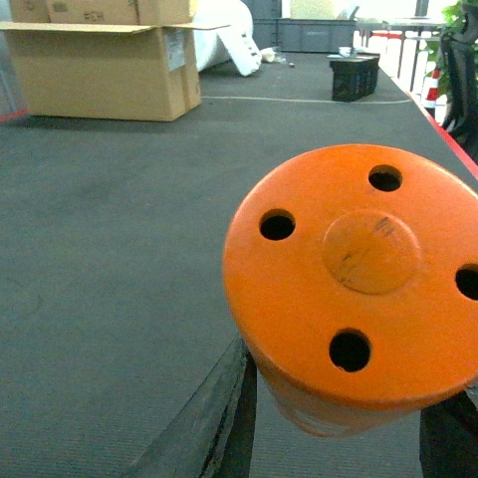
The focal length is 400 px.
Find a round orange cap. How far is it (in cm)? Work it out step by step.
Position in the image: (373, 289)
Edges: (308, 152), (433, 402)
Apparent span = √((433 − 308)² + (402 − 152)²) = 280 px
Physical span ≈ 4.6 cm
Depth = focal length × physical span / apparent span = 400 × 4.6 / 280 = 6.6 cm
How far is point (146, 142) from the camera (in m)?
0.995
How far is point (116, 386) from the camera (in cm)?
36.8
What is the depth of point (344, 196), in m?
0.067
